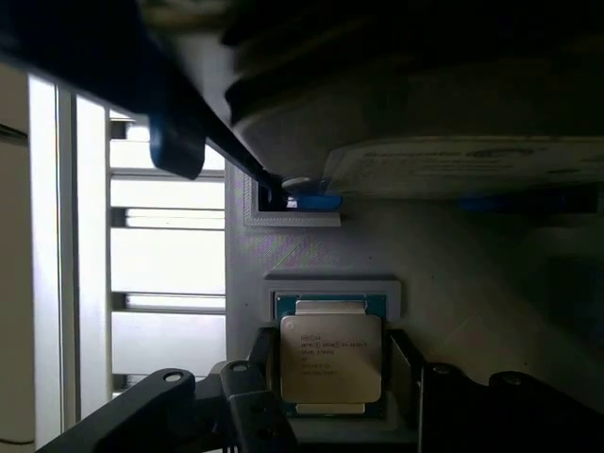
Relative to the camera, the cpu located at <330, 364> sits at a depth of 14.4 centimeters.
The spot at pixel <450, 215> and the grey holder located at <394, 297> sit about 4.4 centimeters from each other.
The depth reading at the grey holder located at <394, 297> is 15.1 centimeters.
